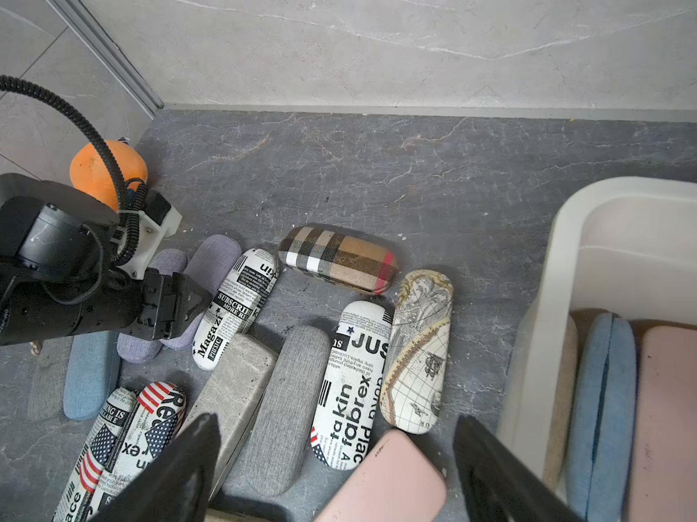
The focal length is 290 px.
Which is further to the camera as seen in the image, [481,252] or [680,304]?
[481,252]

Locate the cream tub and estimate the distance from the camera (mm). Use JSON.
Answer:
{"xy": [571, 217], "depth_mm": 177}

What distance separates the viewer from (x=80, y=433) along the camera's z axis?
386 mm

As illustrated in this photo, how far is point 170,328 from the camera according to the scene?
310 millimetres

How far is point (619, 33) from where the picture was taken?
345 mm

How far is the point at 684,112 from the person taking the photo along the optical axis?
374 millimetres

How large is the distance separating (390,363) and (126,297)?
0.873 feet

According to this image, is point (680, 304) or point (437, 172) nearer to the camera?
point (680, 304)

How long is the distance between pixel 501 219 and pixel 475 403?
20.7 centimetres

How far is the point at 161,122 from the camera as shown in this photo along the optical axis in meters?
0.66

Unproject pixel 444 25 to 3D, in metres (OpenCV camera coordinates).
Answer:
(0.127, -0.290, 0.390)

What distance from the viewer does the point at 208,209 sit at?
506 millimetres

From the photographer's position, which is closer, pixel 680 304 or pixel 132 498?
pixel 132 498

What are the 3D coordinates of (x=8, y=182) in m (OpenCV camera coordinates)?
(-0.222, -0.048, 0.184)

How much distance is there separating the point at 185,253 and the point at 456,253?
0.42m

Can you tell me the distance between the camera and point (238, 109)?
60.1 centimetres

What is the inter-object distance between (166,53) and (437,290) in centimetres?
68.4

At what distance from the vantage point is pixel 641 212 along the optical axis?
0.593 ft
